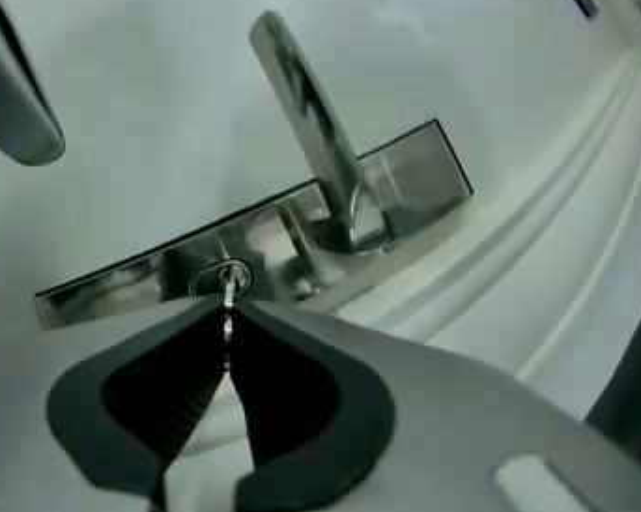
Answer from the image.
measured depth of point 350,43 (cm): 19.5
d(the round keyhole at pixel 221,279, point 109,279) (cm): 7.3
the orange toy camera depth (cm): not in the image
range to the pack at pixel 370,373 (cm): can't see any pack
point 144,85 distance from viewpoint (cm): 14.8
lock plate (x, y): 122,273
